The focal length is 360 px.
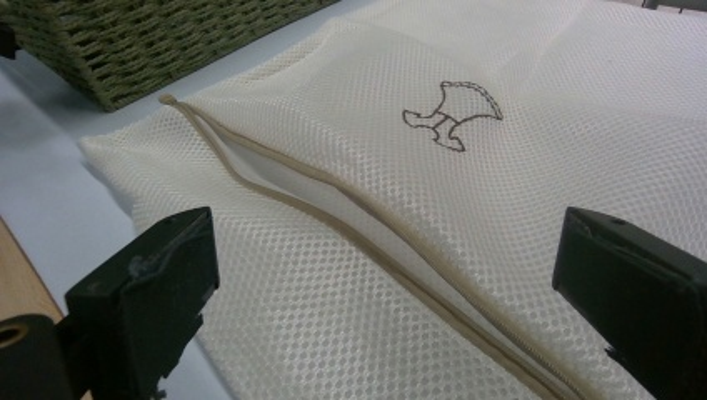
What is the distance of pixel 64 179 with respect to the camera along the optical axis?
0.828 ft

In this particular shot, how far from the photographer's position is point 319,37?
33.5 cm

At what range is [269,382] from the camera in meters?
0.142

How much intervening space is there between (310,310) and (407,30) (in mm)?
301

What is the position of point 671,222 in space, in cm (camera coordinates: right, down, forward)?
(15.7, 1.1, 17.8)

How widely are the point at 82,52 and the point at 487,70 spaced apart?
31.4cm

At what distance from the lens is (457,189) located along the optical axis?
193 mm

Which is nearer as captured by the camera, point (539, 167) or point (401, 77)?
point (539, 167)

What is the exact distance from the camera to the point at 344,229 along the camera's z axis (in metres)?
0.175

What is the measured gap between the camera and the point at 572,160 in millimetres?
213

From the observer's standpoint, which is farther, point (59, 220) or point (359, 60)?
point (359, 60)

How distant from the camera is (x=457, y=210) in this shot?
0.578ft

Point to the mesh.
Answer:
(349, 317)

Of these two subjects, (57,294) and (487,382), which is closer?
(487,382)

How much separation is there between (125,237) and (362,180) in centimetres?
14.6

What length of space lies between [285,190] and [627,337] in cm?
17.3

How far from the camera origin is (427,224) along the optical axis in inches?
6.42

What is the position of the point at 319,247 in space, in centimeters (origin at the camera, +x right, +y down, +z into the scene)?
(-1.6, 2.2, 17.0)
